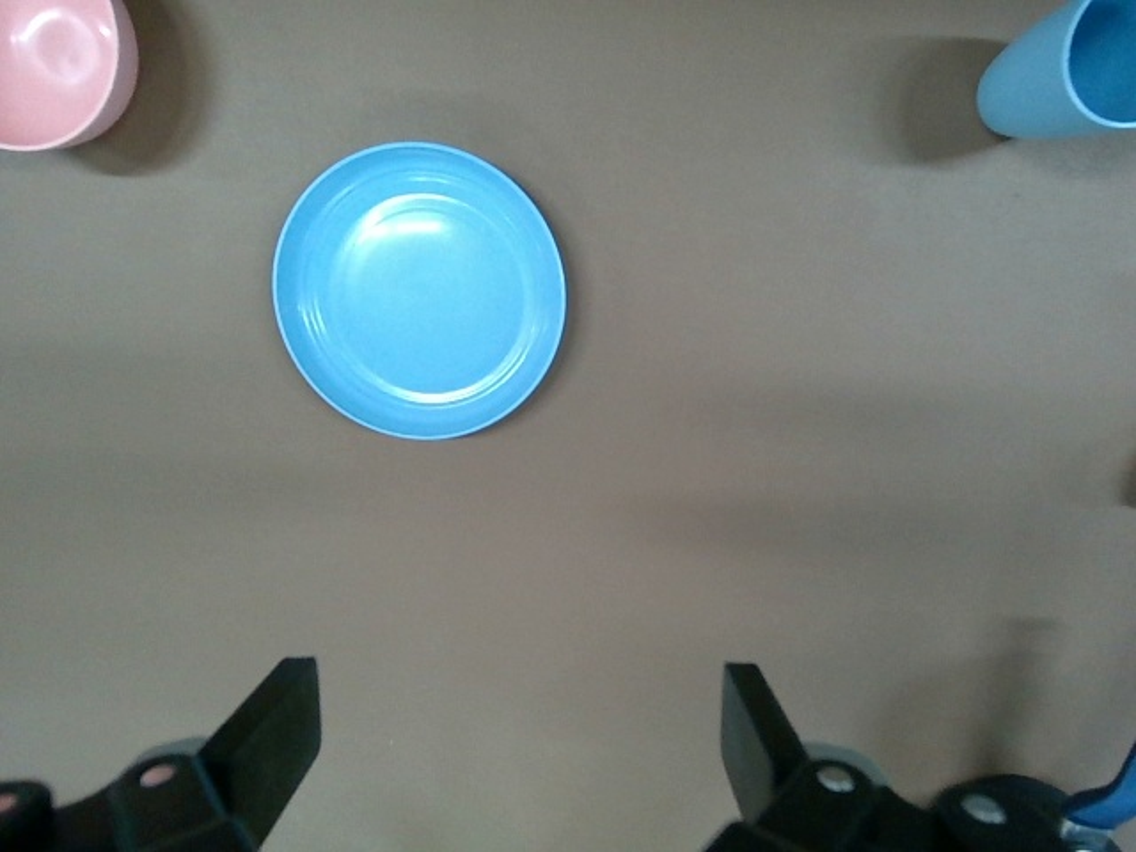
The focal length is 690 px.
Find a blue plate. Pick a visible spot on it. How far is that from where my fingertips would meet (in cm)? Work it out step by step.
Where the fingertips would meet: pixel (527, 678), depth ≈ 16.4 cm
Blue plate: pixel (419, 270), depth ≈ 47.8 cm
Ahead = object depth − fingertip depth = 47.8 − 16.4 = 31.4 cm
Right of the fingertips ≈ -9.5 cm
Down from the fingertips ≈ -17.0 cm
Distance = √(ahead² + right² + down²) = √(31.4² + (-9.5)² + (-17.0)²) = 36.9 cm
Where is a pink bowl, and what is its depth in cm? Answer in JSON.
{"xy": [68, 52], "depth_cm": 44.4}
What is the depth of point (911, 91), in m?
0.45
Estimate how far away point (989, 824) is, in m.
0.09
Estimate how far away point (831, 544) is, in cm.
53.2
